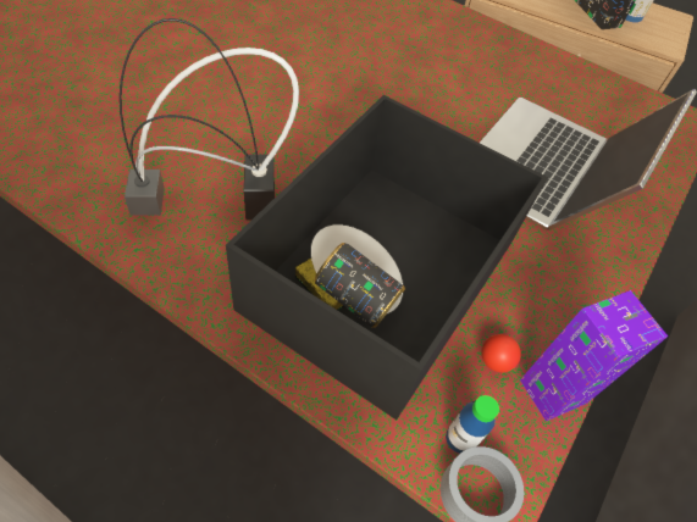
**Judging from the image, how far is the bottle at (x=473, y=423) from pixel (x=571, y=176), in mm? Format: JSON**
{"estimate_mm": 612}

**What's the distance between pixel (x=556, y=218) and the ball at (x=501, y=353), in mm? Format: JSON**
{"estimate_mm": 331}

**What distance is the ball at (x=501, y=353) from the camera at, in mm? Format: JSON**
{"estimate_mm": 826}

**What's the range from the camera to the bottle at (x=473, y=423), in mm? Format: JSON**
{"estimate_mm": 713}

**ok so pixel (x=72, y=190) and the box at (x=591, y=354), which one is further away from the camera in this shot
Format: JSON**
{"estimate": "pixel (x=72, y=190)"}

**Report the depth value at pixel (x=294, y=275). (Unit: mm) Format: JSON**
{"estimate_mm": 927}

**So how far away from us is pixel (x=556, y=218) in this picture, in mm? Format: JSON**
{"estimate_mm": 1032}

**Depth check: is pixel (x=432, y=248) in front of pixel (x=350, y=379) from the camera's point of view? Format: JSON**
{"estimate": false}

